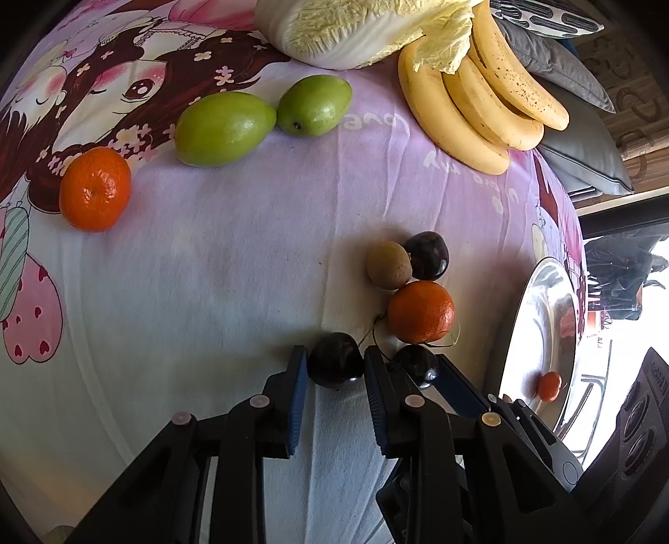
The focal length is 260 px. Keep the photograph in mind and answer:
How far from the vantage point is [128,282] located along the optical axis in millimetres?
94

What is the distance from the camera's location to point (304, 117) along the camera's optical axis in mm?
114

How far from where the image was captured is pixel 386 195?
15.1cm

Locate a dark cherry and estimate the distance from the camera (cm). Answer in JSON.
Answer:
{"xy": [335, 361], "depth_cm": 11.7}

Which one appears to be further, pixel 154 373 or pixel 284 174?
pixel 284 174

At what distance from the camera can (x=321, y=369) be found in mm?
117

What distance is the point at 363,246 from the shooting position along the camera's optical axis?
0.143 m

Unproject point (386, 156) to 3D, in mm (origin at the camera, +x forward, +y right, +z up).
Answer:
(154, 36, 88)

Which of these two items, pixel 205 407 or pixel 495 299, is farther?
pixel 495 299

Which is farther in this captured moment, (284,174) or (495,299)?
(495,299)

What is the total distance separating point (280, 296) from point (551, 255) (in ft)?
1.132

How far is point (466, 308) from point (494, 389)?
66 mm

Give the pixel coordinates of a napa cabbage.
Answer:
[347,29]

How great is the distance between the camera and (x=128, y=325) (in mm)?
93

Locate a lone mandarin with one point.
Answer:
[95, 188]

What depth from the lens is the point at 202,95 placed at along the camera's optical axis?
110 mm

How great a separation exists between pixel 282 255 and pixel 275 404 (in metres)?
0.071

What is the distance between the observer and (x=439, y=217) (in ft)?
0.551

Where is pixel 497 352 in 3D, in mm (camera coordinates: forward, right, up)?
(169, 130, -51)

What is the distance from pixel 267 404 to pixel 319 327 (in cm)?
5.6
